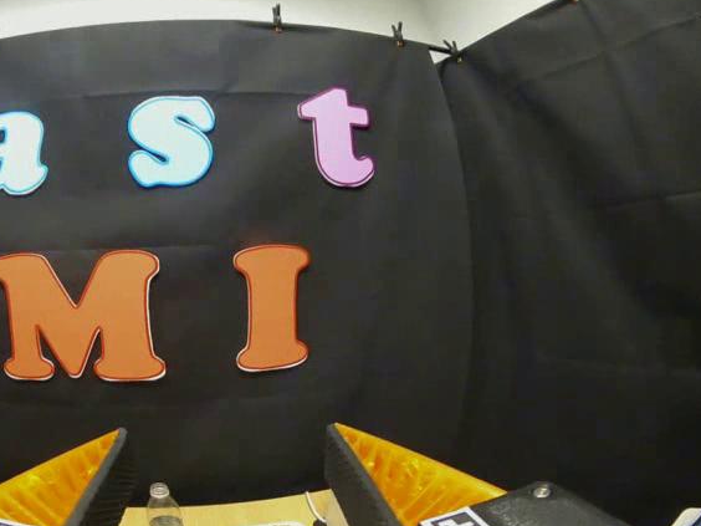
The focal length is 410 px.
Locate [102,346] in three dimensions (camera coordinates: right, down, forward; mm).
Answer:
(-481, 196, 662)

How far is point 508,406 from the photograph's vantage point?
36.07 inches

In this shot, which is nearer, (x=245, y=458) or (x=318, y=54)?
(x=245, y=458)

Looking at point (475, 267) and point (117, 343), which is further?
point (475, 267)

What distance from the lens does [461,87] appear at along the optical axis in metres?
1.171

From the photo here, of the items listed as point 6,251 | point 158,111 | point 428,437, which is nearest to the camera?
point 6,251

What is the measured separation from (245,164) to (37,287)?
0.541 m

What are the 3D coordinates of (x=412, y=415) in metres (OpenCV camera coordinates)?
(0.184, 0.436, 0.957)

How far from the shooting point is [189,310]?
747mm

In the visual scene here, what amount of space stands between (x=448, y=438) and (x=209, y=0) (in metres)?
1.738

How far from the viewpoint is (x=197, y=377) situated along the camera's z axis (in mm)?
743

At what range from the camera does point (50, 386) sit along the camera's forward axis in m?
0.608

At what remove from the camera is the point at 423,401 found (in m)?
0.973

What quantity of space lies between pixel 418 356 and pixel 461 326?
16.3 cm

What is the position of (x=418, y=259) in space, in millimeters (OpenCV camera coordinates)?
(175, -10, 1006)

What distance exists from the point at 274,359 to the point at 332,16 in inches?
53.91

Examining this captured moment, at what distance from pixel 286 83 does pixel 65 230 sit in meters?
0.672

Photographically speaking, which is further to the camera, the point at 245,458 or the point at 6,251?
the point at 245,458

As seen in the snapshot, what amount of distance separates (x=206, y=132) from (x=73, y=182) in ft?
1.062

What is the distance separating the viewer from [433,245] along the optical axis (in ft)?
3.387

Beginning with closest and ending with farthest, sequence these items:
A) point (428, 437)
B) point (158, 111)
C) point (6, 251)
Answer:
point (6, 251)
point (158, 111)
point (428, 437)

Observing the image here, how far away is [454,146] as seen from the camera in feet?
3.761

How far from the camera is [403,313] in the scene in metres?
0.968
